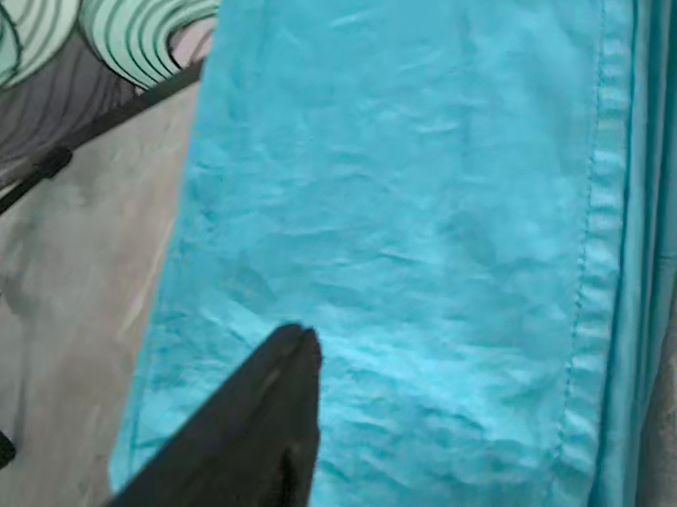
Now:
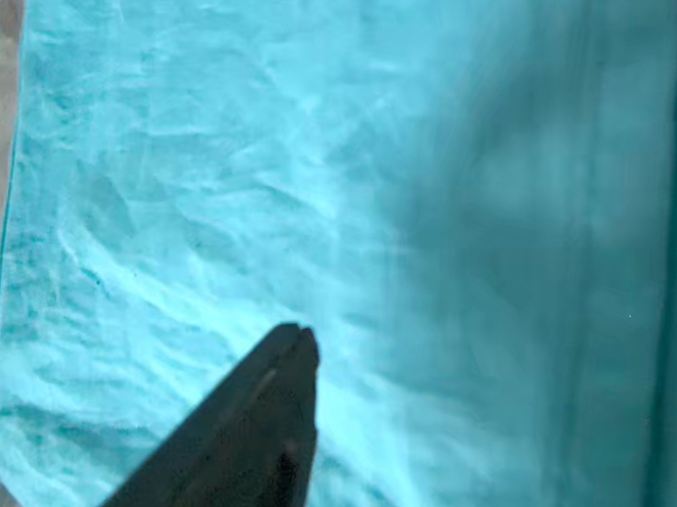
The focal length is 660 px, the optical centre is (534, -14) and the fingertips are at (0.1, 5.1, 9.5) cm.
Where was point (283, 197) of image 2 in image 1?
[401, 259]
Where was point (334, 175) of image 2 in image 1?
[441, 240]
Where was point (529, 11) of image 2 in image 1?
[557, 148]
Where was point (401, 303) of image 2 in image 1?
[477, 307]
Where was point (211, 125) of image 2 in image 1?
[341, 224]
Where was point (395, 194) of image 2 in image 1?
[478, 247]
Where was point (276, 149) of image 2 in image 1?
[395, 232]
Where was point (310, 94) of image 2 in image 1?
[424, 196]
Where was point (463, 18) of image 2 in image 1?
[521, 152]
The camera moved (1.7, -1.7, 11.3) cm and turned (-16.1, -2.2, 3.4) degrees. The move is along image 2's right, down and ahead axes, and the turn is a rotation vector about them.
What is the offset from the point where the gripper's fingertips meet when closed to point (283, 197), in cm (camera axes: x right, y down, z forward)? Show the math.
Match in image 1: (401, 259)
Lens distortion: small
Corrected for the turn = (401, 259) rotated by (16.1, 2.2, -3.4) degrees = (446, 65)
Shift in x = 446 - 283 = 163 px
Pixels from centre = 446 - 534 = -88 px
Depth = (focal length * move right - pixels from centre * move ahead) / shift = (660 * 1.7 - (-88) * 11.3) / 163 = (1122 - (-994.4)) / 163 = 2116.4 / 163 = 13.0 cm
Right of the camera ~ -4.9 cm
Down from the camera ~ 3.8 cm
Offset = (right, down, depth) - fingertips = (-4.9, 3.8, 13.0) - (0.1, 5.1, 9.5) = (-5.0, -1.3, 3.5) cm
Is that point where the fingertips would close? no
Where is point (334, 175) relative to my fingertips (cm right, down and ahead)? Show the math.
Match in image 1: (441, 240)
Lens distortion: small
Corrected for the turn = (441, 240) rotated by (16.1, 2.2, -3.4) degrees = (481, 47)
Shift in x = 481 - 334 = 147 px
Pixels from centre = 481 - 534 = -53 px
Depth = (focal length * move right - pixels from centre * move ahead) / shift = (660 * 1.7 - (-53) * 11.3) / 147 = (1122 - (-598.9)) / 147 = 1720.9 / 147 = 11.7 cm
Right of the camera ~ -3.6 cm
Down from the camera ~ 3.1 cm
Offset = (right, down, depth) - fingertips = (-3.6, 3.1, 11.7) - (0.1, 5.1, 9.5) = (-3.7, -2.0, 2.2) cm
Is that point where the fingertips would close? no
